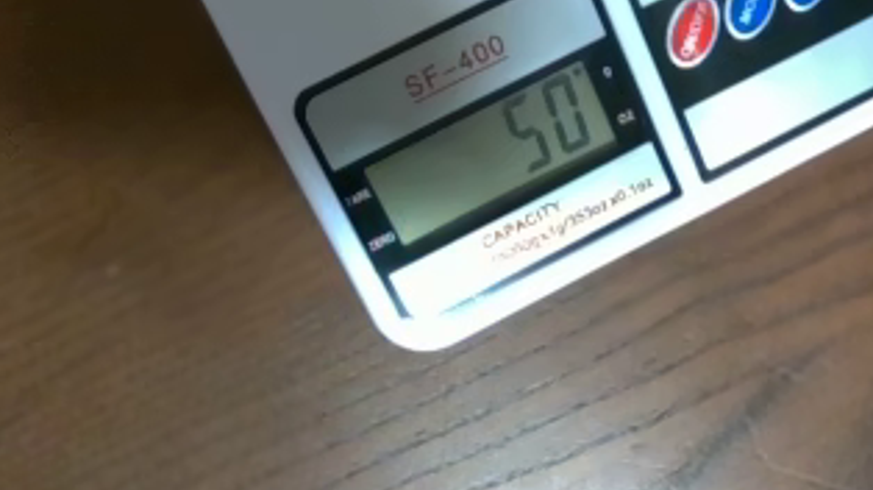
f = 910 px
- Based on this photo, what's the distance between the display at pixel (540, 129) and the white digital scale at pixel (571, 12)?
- 1.0 in
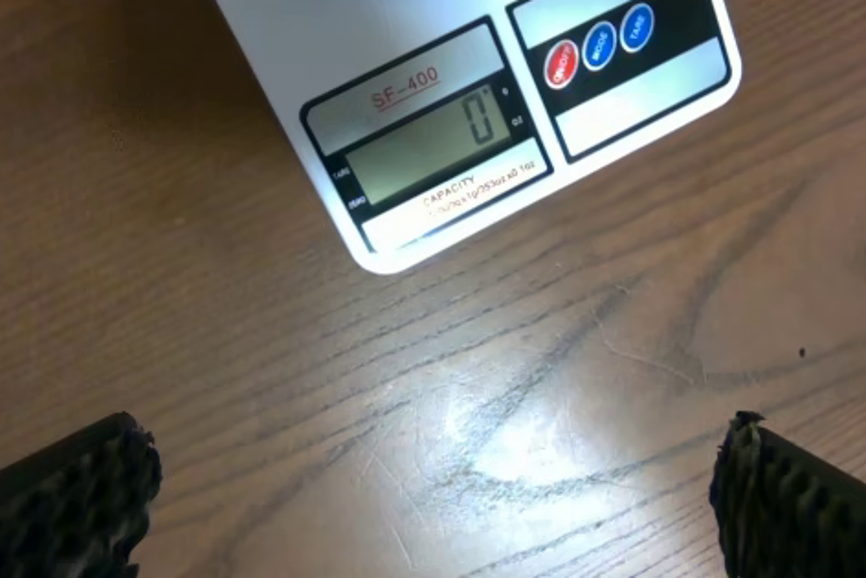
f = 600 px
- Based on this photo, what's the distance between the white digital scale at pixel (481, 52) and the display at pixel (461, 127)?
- 1.0 in
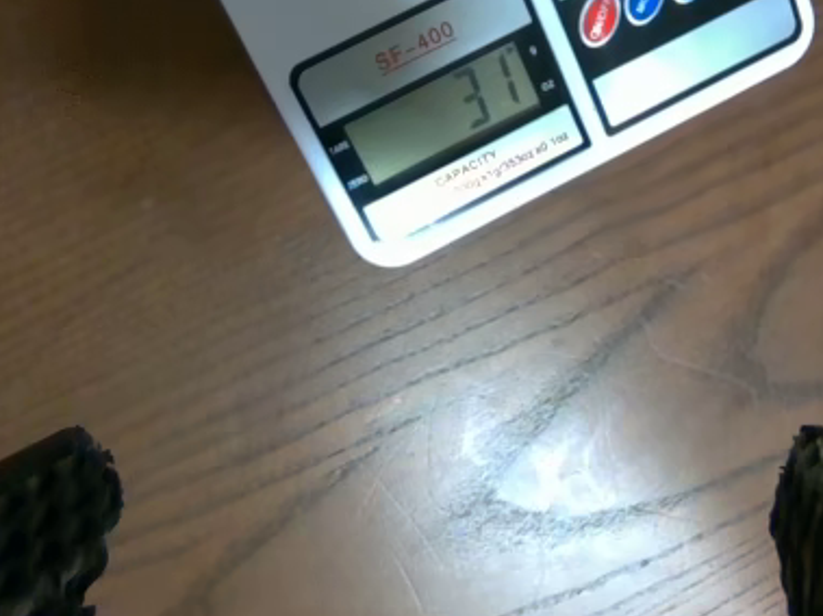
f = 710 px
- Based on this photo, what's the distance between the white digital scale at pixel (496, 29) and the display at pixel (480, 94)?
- 0.7 in
